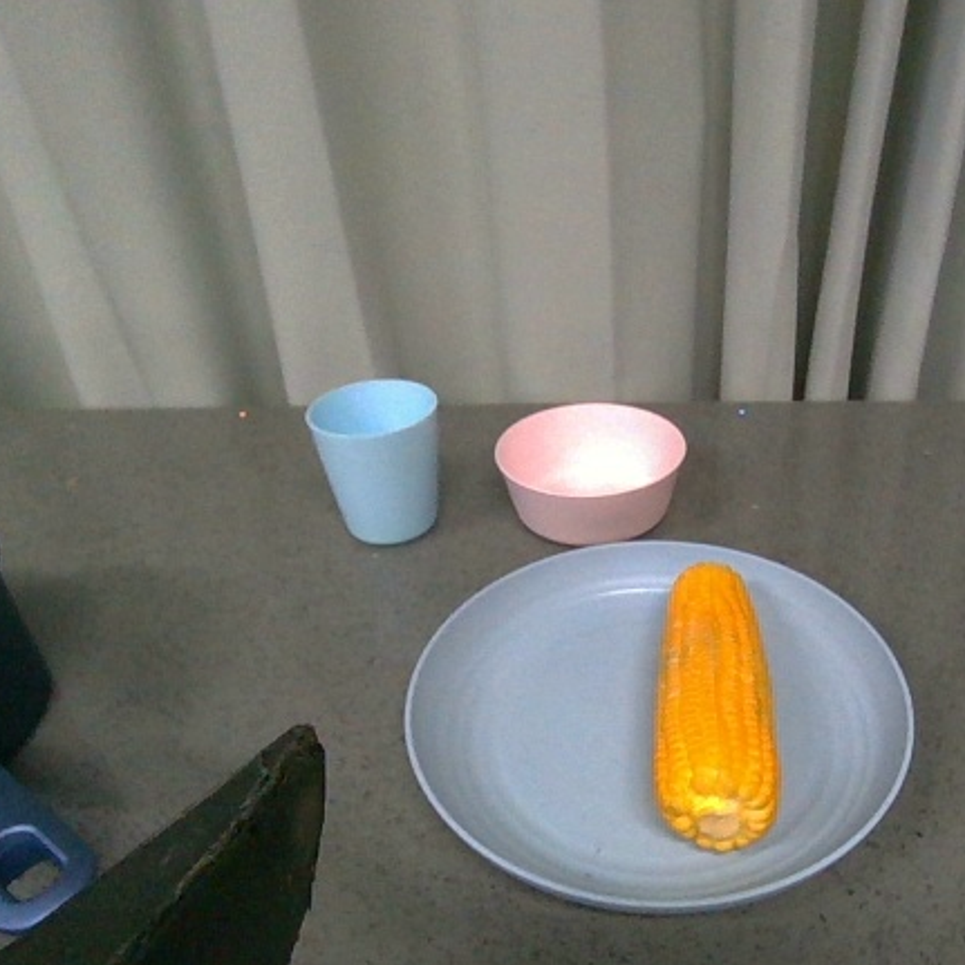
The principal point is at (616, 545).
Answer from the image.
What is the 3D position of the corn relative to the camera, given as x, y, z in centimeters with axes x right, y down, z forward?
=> 3.8, 8.2, 33.9
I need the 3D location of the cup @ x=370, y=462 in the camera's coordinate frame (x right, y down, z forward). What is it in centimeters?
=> -13.9, -4.7, 50.6
